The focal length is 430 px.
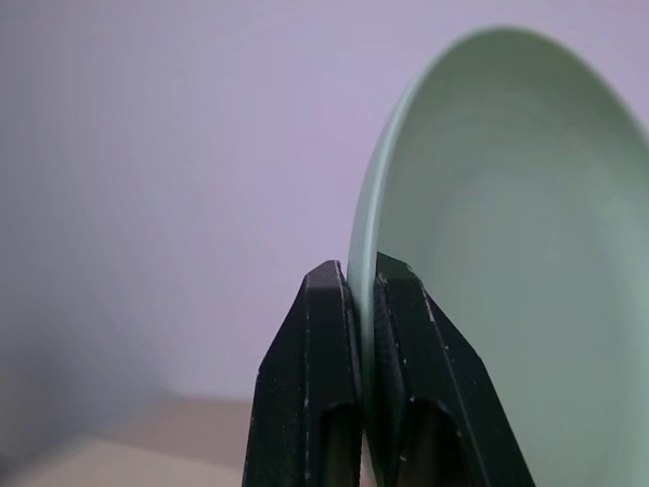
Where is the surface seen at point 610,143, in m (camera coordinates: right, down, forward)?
(0.114, -0.040, 0.172)

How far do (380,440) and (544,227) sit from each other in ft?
0.408

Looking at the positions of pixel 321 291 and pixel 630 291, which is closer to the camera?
pixel 321 291

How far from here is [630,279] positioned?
178mm

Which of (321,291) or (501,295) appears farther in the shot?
(501,295)

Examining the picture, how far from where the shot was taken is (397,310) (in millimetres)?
71

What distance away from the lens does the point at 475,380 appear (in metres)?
0.064

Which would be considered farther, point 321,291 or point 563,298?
point 563,298

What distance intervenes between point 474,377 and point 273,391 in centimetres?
3.0

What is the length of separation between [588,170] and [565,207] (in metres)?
0.020

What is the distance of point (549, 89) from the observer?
5.96 inches

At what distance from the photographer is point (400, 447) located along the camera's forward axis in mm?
64

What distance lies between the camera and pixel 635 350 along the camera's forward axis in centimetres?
17.1

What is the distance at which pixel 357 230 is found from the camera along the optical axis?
3.31 inches

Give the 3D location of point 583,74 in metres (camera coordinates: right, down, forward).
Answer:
(0.093, -0.061, 0.153)

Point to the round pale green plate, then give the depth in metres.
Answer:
(514,255), 0.149 metres

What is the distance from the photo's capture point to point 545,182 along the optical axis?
16.3 cm
